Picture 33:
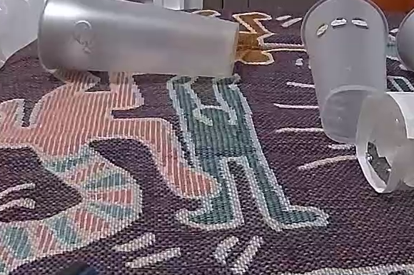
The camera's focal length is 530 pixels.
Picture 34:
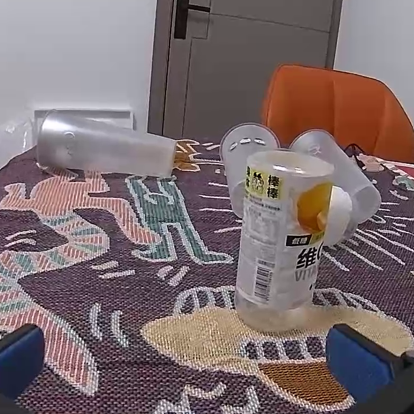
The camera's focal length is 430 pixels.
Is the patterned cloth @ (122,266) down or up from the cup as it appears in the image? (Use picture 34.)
down
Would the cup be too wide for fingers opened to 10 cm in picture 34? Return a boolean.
false
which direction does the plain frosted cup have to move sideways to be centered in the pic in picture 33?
right
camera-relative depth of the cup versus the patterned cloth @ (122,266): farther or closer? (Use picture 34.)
farther
